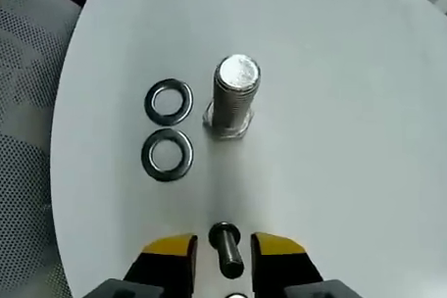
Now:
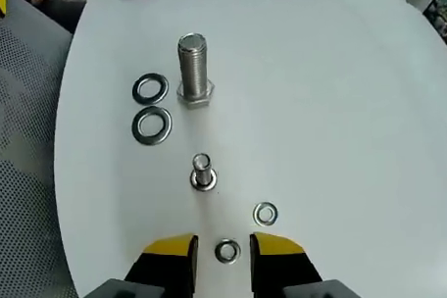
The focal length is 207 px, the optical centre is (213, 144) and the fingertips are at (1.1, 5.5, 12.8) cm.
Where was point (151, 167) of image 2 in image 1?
[160, 194]
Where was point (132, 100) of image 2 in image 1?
[144, 115]
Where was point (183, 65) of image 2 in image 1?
[219, 97]
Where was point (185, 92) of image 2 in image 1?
[215, 123]
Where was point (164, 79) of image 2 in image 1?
[187, 90]
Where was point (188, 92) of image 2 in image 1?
[219, 124]
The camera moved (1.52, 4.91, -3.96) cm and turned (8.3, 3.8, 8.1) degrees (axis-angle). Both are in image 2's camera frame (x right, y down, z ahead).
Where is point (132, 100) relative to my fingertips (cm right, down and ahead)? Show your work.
In image 1: (144, 115)
Lens distortion: small
With the camera's turn undone = (144, 115) rotated by (-8.3, -3.8, -8.1) degrees = (128, 156)
Disparity in y = 156 − 100 = 56 px
Pixels from centre = 156 − 144 = 12 px
Depth = (focal length × move down − pixels from centre × move ahead) ÷ disparity = (207 × 4.91 − 12 × (-3.96)) ÷ 56 = (1016.37 − (-47.52)) ÷ 56 = 1063.89 ÷ 56 = 19.0 cm
Right of the camera ≈ -8.0 cm
Down from the camera ≈ -4.4 cm
Offset = (right, down, depth) − fingertips = (-8.0, -4.4, 19.0) − (1.1, 5.5, 12.8) = (-9.1, -9.9, 6.2) cm
Would the fingertips close on that exact spot? no
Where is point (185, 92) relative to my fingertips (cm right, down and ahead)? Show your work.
In image 1: (215, 123)
Lens distortion: small
With the camera's turn undone = (215, 123) rotated by (-8.3, -3.8, -8.1) degrees = (200, 154)
Disparity in y = 154 − 92 = 62 px
Pixels from centre = 154 − 144 = 10 px
Depth = (focal length × move down − pixels from centre × move ahead) ÷ disparity = (207 × 4.91 − 10 × (-3.96)) ÷ 62 = (1016.37 − (-39.6)) ÷ 62 = 1055.97 ÷ 62 = 17.0 cm
Right of the camera = (x − centre x) × depth ÷ focal length = (185 − 213) × 17.0 ÷ 207 = -2.3 cm
Down from the camera = (y − centre y) × depth ÷ focal length = (92 − 144) × 17.0 ÷ 207 = -4.3 cm
Offset = (right, down, depth) − fingertips = (-2.3, -4.3, 17.0) − (1.1, 5.5, 12.8) = (-3.4, -9.8, 4.2) cm
Would the fingertips close on that exact spot? no
